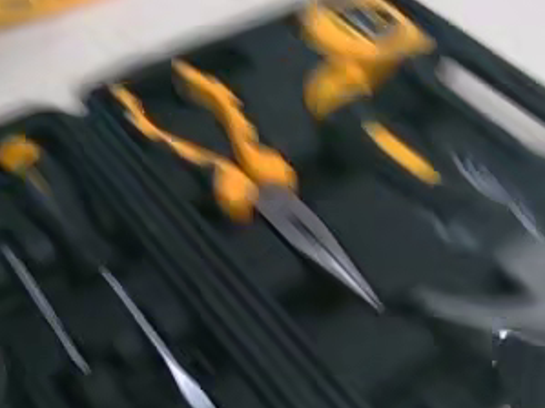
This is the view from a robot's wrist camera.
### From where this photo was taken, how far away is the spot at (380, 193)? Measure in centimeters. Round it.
28 cm.

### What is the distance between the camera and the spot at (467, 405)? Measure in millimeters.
219 mm.

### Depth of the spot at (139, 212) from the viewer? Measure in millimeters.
272 mm.

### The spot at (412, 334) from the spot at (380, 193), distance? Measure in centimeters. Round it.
7 cm.

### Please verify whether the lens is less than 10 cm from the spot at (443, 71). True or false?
False.

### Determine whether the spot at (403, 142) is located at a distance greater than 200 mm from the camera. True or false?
True.

